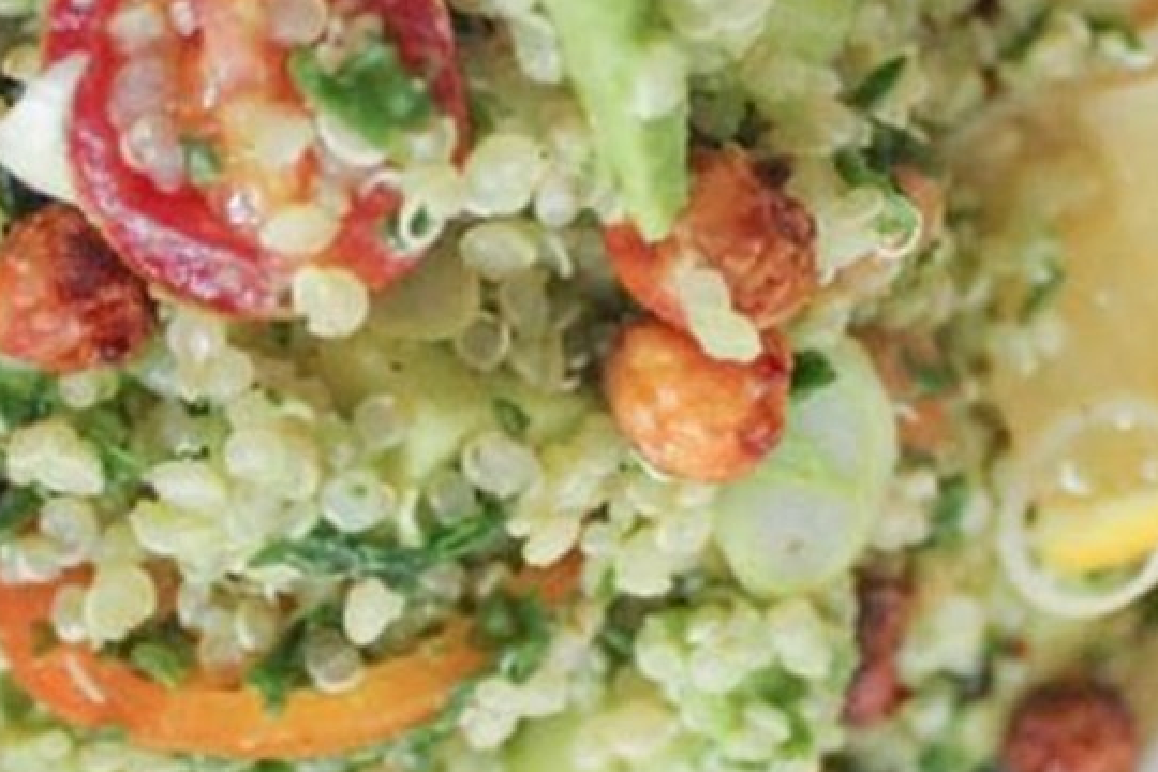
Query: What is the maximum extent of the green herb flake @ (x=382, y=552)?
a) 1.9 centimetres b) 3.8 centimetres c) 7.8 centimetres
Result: a)
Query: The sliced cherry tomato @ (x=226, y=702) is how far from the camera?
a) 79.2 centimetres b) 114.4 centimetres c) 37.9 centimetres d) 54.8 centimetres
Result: c)
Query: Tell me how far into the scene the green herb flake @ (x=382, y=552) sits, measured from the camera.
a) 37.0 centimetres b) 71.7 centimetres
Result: a)
